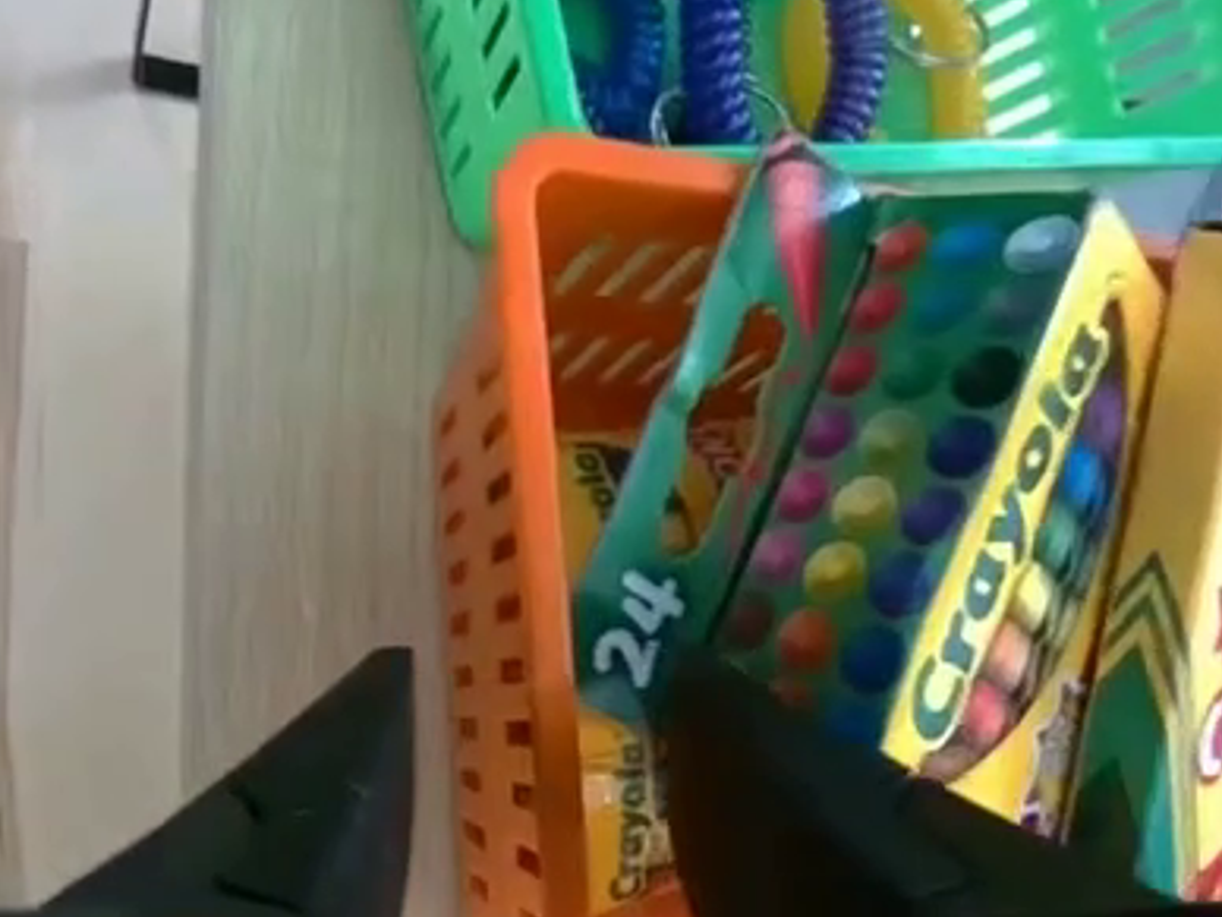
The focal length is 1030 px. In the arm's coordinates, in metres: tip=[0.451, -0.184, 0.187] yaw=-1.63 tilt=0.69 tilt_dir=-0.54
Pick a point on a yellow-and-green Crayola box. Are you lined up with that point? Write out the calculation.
Yellow-and-green Crayola box: pixel (987, 697)
Going straight down, the gripper lands at: (561, 711)
Offset right in the image ≈ 0.043 m
Offset up in the image ≈ 0.002 m
Image right, in the arm's axes = (cos(yaw), sin(yaw)) = (cos(-1.63), sin(-1.63)) = (-0.059, -0.998)
Image up, in the arm's axes = (-sin(yaw), cos(yaw)) = (0.998, -0.059)
Move = offset right × image right + offset up × image up = 0.043 × (-0.059, -0.998) + 0.002 × (0.998, -0.059) = (-0.001, -0.043) m
Goal = tip + move = (0.451, -0.184) + (-0.001, -0.043) = (0.450, -0.227) m
Length of the move = √((-0.001)² + (-0.043)²) = 0.043 m
Lined up (within 0.02 m)? 0.043 ≥ 0.02, so no
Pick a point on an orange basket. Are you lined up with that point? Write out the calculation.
Orange basket: pixel (609, 209)
Going straight down, the gripper lands at: (561, 711)
Offset right in the image ≈ 0.003 m
Offset up in the image ≈ 0.055 m
Image right, in the arm's axes = (cos(yaw), sin(yaw)) = (cos(-1.63), sin(-1.63)) = (-0.059, -0.998)
Image up, in the arm's axes = (-sin(yaw), cos(yaw)) = (0.998, -0.059)
Move = offset right × image right + offset up × image up = 0.003 × (-0.059, -0.998) + 0.055 × (0.998, -0.059) = (0.055, -0.006) m
Goal = tip + move = (0.451, -0.184) + (0.055, -0.006) = (0.506, -0.190) m
Length of the move = √(0.055² + (-0.006)²) = 0.055 m
Lined up (within 0.02 m)? 0.055 ≥ 0.02, so no
